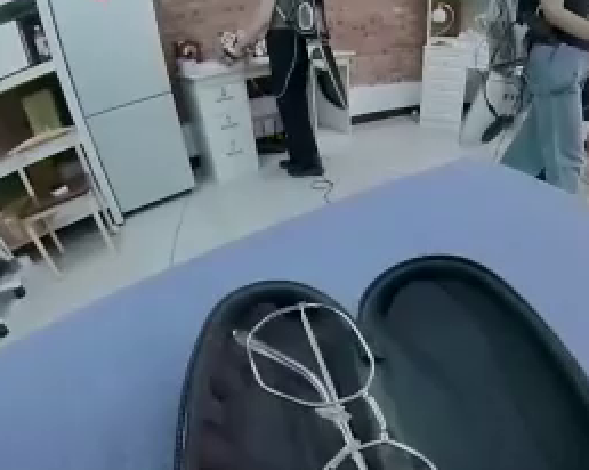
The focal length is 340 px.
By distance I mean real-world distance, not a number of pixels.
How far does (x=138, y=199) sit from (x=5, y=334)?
1207 millimetres

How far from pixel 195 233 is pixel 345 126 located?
5.952 feet

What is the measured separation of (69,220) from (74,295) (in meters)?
0.655

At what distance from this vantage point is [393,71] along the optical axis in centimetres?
365.3

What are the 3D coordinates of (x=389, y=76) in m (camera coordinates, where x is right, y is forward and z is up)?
(0.994, 3.659, 1.748)

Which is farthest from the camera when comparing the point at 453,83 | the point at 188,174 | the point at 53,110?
the point at 453,83

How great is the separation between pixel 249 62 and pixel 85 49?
107.6cm

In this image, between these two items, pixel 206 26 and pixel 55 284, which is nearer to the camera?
pixel 55 284

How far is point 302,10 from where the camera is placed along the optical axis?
189.5 centimetres

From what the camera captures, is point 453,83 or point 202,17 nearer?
point 202,17

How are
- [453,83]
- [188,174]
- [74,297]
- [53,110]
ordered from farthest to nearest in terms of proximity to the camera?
[453,83] > [188,174] > [53,110] > [74,297]

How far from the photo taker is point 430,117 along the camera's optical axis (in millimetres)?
3430

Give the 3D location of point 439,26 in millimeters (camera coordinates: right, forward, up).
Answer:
(1436, 3292, 2216)

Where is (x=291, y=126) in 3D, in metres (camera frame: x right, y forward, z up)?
(-0.026, 2.371, 0.736)

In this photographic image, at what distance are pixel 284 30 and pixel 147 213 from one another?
1452 mm

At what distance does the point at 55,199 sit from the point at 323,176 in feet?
5.530

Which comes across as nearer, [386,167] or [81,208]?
[81,208]

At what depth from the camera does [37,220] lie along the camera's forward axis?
1903mm

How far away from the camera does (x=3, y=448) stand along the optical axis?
0.614 feet

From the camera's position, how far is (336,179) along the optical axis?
2477mm

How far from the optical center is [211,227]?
82.24 inches

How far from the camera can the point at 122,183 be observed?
223.4 cm

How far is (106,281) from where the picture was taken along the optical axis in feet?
5.723
